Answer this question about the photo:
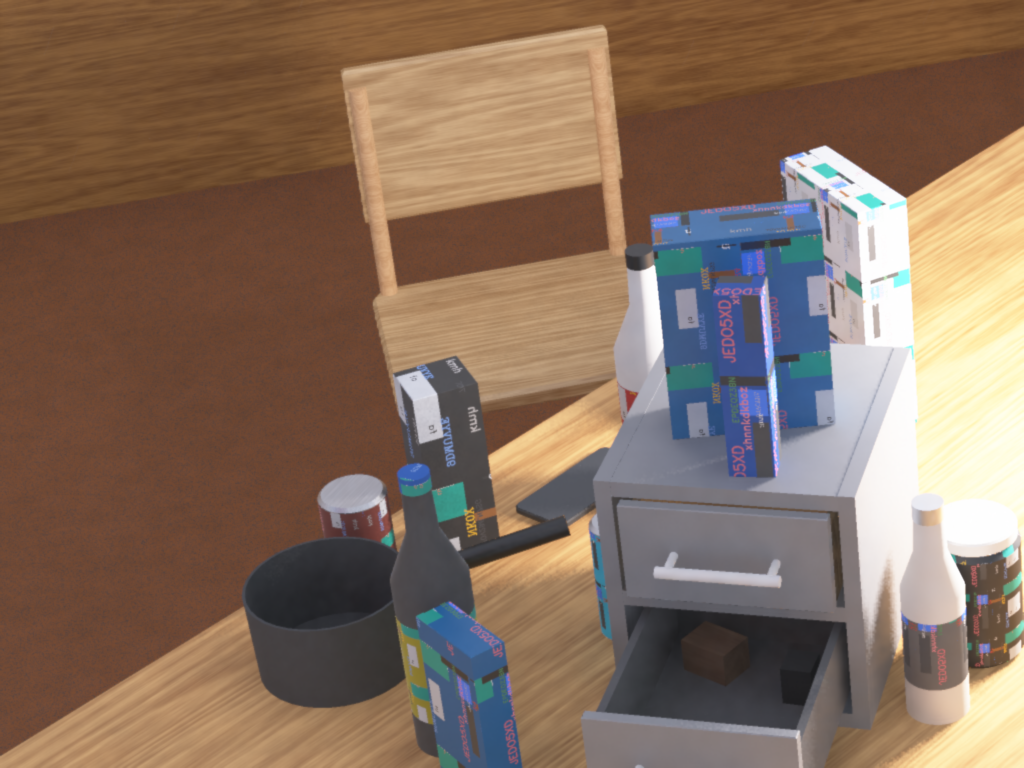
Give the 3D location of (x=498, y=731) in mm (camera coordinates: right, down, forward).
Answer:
(-12, 315, 2484)

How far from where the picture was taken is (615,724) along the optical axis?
2457 millimetres

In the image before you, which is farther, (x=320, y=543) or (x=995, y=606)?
(x=320, y=543)

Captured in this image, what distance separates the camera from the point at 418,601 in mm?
2547

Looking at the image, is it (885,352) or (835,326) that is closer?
(885,352)

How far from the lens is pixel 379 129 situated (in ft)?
14.116

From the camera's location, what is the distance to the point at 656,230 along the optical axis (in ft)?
8.268

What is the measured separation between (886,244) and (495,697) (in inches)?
30.47

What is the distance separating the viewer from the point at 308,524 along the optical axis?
472.6 cm

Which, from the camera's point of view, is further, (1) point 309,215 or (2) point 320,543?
(1) point 309,215

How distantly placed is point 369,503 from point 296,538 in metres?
1.856

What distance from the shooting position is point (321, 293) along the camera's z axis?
5.489 meters

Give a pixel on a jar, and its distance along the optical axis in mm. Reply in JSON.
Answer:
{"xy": [988, 578], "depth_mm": 2602}

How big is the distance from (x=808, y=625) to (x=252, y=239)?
10.559ft

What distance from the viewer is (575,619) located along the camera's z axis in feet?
9.238

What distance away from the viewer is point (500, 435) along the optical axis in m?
4.913

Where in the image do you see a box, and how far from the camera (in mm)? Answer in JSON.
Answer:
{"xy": [793, 305], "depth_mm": 2524}

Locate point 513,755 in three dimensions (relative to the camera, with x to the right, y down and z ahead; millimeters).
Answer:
(1, 340, 2506)

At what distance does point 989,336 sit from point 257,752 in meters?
1.064
